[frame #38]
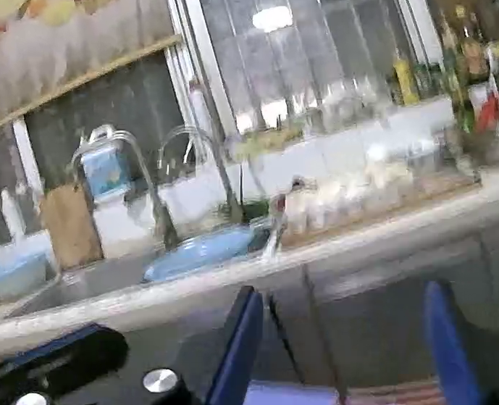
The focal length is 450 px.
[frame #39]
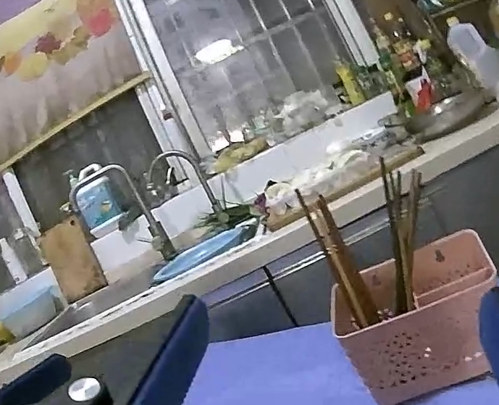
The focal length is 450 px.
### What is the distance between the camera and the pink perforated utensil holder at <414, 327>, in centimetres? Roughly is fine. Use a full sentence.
The distance between the lens and the pink perforated utensil holder at <414, 327> is 38 centimetres.

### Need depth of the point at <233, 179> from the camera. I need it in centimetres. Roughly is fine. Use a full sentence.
The range from the camera to the point at <233, 179> is 145 centimetres.

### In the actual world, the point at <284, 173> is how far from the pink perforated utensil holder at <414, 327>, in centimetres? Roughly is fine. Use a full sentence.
The distance of the point at <284, 173> from the pink perforated utensil holder at <414, 327> is about 108 centimetres.

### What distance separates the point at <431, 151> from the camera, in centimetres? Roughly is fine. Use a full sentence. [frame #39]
Measured from the camera, the point at <431, 151> is 94 centimetres away.

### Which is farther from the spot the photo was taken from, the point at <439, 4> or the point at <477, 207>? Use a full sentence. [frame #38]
As for the point at <439, 4> and the point at <477, 207>, the farther away is the point at <439, 4>.

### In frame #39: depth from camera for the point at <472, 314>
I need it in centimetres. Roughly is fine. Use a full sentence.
From where the picture was taken, the point at <472, 314> is about 36 centimetres away.

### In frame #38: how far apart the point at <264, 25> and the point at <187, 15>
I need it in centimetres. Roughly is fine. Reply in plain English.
Straight-line distance, the point at <264, 25> to the point at <187, 15>: 26 centimetres.

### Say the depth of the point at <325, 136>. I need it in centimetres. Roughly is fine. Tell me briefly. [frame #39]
The depth of the point at <325, 136> is 141 centimetres.

